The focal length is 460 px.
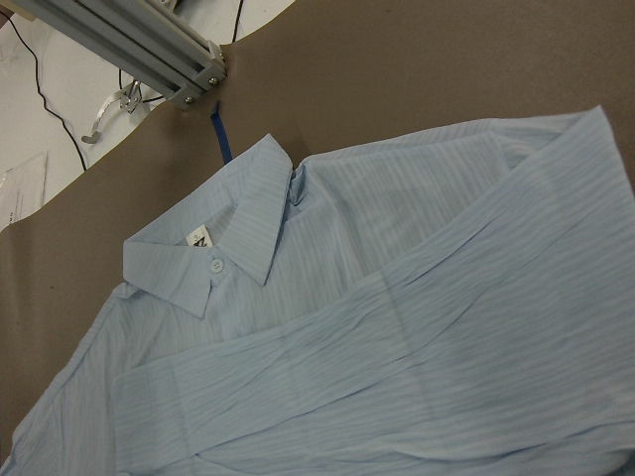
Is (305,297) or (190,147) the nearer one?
(305,297)

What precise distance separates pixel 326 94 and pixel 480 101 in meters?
0.13

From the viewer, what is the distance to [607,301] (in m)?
0.25

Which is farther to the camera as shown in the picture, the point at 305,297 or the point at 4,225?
the point at 4,225

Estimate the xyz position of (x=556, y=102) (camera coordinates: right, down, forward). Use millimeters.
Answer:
(153, -86, 295)

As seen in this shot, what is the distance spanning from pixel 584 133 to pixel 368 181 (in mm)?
144

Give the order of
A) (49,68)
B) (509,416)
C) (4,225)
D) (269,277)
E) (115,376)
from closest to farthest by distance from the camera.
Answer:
(509,416) < (269,277) < (115,376) < (4,225) < (49,68)

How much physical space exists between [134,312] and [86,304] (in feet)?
0.26

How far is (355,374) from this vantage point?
317 millimetres

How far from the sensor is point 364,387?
31.1cm

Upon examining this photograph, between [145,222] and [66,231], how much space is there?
0.448 ft

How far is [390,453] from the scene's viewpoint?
292 millimetres

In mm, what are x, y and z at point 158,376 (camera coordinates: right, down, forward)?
(-144, 126, 413)

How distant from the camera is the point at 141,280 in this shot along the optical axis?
1.470 feet

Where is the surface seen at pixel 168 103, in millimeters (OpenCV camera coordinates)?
(-161, -142, 490)

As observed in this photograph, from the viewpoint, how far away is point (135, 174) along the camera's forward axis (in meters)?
0.50

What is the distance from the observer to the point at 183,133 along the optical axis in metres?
0.47

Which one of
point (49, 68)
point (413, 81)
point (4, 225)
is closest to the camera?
point (413, 81)

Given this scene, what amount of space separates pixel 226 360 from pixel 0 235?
0.44 meters

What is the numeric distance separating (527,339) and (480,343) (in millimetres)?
27

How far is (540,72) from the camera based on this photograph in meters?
0.30

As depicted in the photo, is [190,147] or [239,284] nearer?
[239,284]

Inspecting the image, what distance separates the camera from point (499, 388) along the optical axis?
27.0 centimetres
